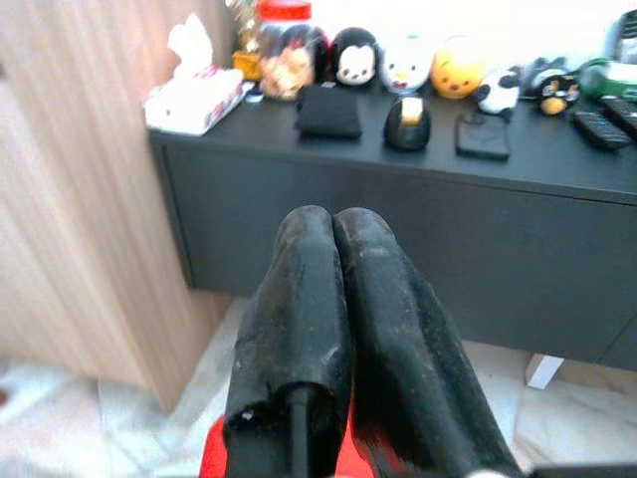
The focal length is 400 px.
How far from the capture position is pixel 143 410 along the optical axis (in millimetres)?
867

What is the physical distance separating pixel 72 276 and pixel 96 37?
13.90 inches

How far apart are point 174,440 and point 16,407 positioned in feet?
1.206

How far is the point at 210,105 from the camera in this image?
63.2cm

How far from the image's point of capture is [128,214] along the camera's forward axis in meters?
0.630

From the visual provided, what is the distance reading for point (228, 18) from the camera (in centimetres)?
84.9

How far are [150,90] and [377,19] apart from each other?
0.502m

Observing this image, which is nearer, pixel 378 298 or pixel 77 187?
pixel 378 298

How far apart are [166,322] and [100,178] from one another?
1.096 ft

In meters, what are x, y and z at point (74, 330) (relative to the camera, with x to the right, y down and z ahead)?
(-0.442, 0.192, 0.732)

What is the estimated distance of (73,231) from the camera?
0.557 m

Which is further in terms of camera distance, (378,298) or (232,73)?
(232,73)

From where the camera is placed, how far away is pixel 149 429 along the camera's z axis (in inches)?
32.87

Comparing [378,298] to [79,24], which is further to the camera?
[79,24]

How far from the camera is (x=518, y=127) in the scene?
685mm

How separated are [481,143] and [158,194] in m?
0.539

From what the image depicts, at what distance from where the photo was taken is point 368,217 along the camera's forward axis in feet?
0.284

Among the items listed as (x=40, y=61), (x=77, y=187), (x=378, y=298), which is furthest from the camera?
(x=77, y=187)

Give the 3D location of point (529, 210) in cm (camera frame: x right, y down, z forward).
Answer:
(30.8, -2.2, 57.2)

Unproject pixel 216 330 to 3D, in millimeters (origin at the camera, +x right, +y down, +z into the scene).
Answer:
(-249, 262, 1006)

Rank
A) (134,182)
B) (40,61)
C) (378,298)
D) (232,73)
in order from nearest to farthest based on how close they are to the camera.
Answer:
(378,298)
(40,61)
(134,182)
(232,73)

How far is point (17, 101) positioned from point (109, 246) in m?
0.230

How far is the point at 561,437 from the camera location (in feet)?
2.738
